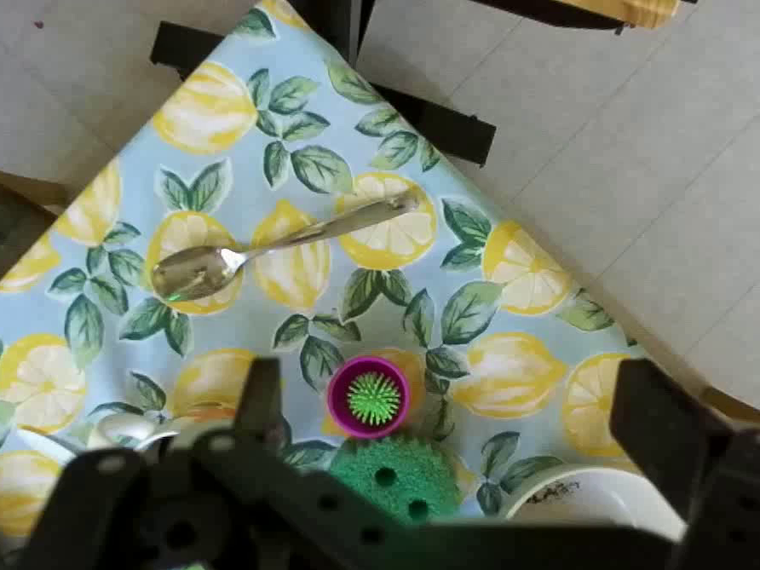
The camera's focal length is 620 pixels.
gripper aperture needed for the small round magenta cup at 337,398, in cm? ~6.0 centimetres
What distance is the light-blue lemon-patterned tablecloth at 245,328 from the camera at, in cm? ~48.7 centimetres
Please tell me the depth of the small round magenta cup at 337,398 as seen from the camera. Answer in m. ~0.462 metres
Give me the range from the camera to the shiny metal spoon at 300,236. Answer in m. ~0.478 metres
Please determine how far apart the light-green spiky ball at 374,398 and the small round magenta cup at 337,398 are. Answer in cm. ~2.7 centimetres
